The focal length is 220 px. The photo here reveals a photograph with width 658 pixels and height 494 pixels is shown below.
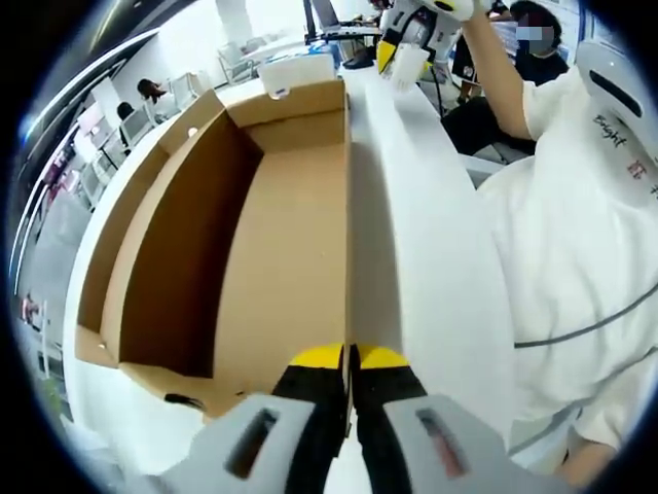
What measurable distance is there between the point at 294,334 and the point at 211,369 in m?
0.09

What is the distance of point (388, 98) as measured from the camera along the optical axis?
33.1cm

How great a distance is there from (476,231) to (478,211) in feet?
0.09

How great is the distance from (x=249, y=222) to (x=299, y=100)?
0.496ft

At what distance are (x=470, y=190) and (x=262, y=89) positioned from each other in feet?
1.93

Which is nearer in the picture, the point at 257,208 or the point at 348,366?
the point at 348,366

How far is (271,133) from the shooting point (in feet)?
0.78

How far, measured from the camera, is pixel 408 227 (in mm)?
195

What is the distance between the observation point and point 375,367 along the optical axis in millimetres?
77

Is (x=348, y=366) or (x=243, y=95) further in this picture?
(x=243, y=95)

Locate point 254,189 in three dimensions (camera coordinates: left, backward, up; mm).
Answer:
(109, -238, 72)

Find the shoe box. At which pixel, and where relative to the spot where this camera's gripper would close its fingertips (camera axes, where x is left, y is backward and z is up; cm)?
(278, 257), offset (5.8, -6.7, 4.3)

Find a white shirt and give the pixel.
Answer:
[576, 206]

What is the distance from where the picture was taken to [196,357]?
5.76 inches

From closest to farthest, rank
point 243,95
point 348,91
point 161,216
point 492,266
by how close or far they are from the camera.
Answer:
point 161,216
point 492,266
point 348,91
point 243,95

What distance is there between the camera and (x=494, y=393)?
116mm

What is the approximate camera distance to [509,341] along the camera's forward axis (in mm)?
134

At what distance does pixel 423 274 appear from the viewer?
0.17 meters

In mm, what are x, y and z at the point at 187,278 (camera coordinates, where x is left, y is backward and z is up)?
(141, -156, -26)
